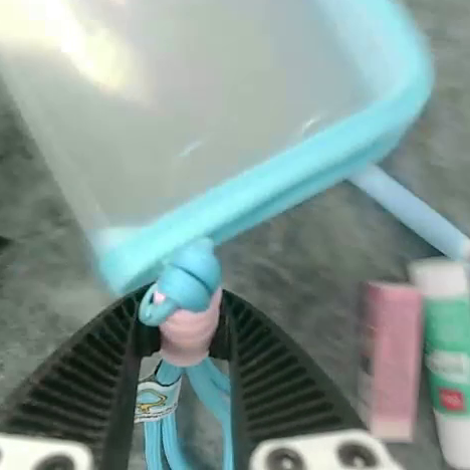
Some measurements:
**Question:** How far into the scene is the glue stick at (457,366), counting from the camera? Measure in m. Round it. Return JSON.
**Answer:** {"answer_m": 0.17}

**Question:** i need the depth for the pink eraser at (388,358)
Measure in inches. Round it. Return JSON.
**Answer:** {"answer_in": 7}

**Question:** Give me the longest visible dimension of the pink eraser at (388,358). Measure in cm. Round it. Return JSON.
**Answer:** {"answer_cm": 6}

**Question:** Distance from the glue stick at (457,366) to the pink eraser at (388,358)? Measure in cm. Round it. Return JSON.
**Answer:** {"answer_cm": 3}

